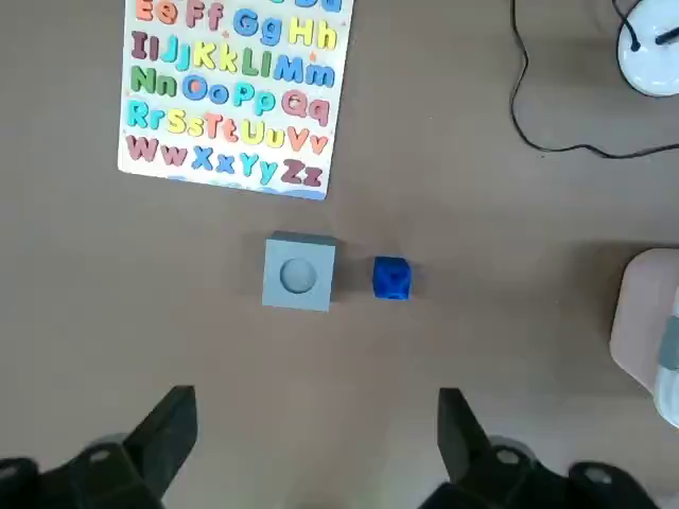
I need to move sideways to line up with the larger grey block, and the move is 54mm to the left.
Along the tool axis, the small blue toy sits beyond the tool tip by 393mm.
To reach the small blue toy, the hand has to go right.
